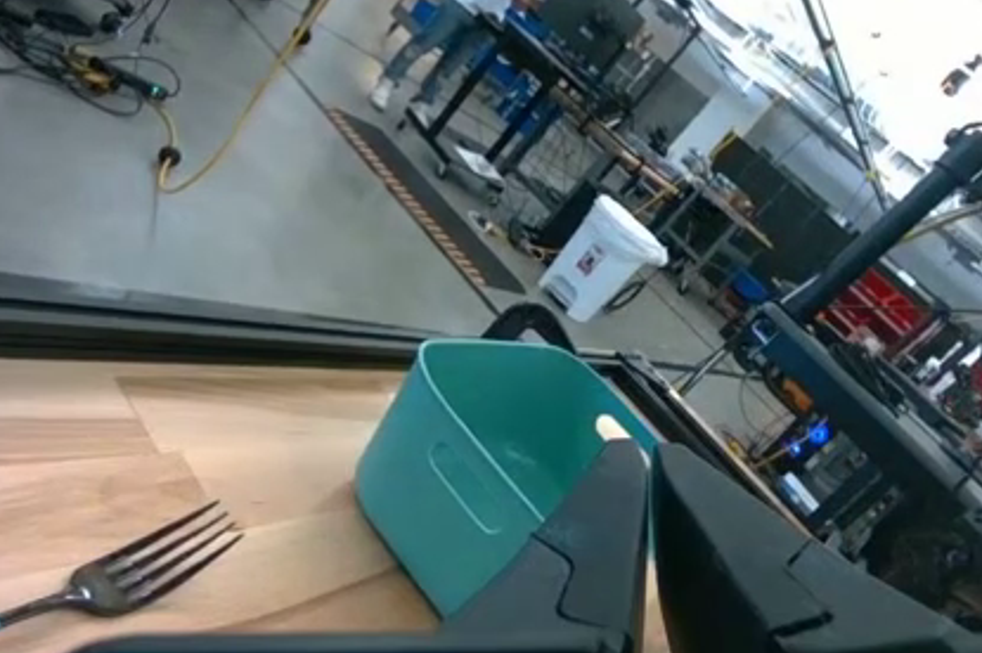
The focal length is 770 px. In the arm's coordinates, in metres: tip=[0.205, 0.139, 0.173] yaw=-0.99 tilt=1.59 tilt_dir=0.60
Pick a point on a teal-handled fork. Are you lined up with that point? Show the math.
Teal-handled fork: at (133, 573)
Spot straight below the gripper: below the image
Offset right in the image ≈ -0.059 m
Offset up in the image ≈ 0.121 m
Image right, in the arm's axes = (cos(yaw), sin(yaw)) = (cos(-0.99), sin(-0.99)) = (0.549, -0.836)
Image up, in the arm's axes = (-sin(yaw), cos(yaw)) = (0.836, 0.549)
Move = offset right · image right + offset up · image up = -0.059 · (0.549, -0.836) + 0.121 · (0.836, 0.549) = (0.069, 0.116) m
Goal = tip + move = (0.205, 0.139) + (0.069, 0.116) = (0.274, 0.255) m
Length of the move = √(0.069² + 0.116²) = 0.135 m
Lined up (within 0.02 m)? 0.135 ≥ 0.02, so no
